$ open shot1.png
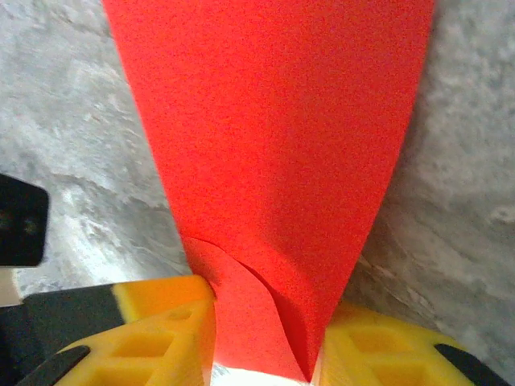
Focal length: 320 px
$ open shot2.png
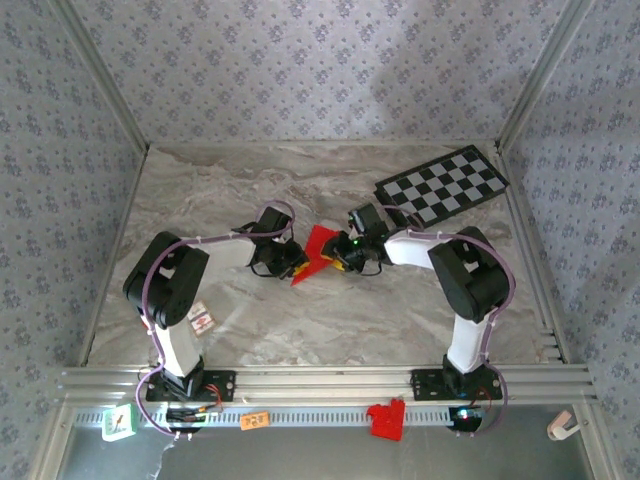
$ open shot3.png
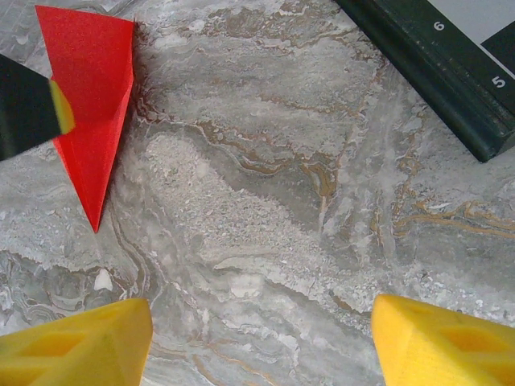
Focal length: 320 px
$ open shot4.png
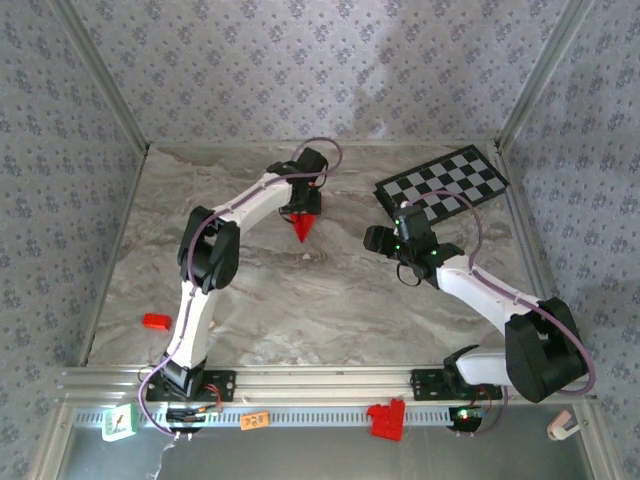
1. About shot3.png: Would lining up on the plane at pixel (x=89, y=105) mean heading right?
No.
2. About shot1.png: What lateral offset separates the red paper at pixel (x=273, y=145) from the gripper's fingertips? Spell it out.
Right by three millimetres.
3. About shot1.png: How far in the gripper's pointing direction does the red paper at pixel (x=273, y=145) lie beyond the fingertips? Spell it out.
Thirteen millimetres.
